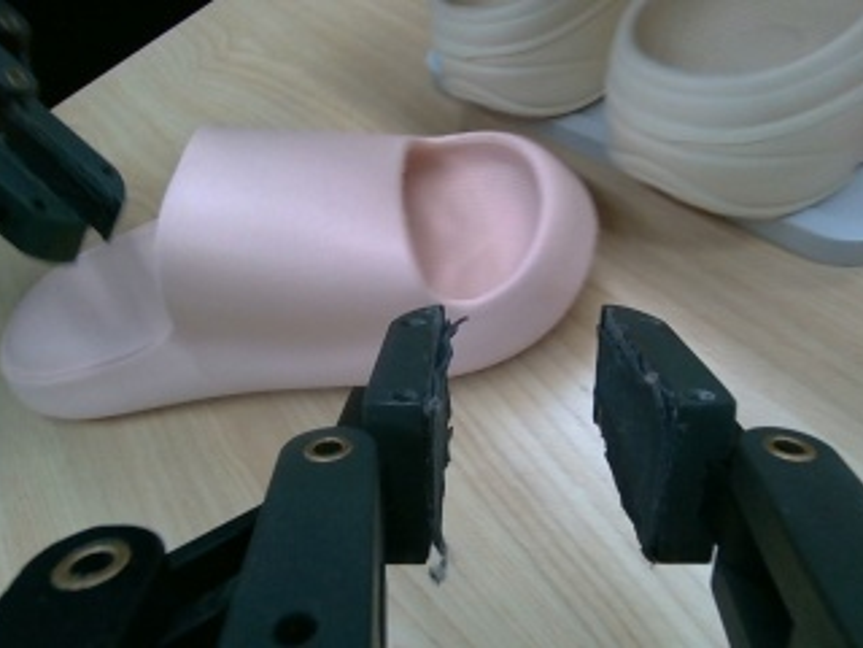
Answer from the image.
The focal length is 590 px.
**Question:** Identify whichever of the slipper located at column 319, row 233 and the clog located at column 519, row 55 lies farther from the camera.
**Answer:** In this photo, of the slipper located at column 319, row 233 and the clog located at column 519, row 55, the more distant one is the clog.

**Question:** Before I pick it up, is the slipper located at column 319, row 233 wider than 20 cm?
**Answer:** no

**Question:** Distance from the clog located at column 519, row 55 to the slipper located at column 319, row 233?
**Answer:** Taking depth into account, the slipper located at column 319, row 233 and the clog located at column 519, row 55 are 111 mm apart.

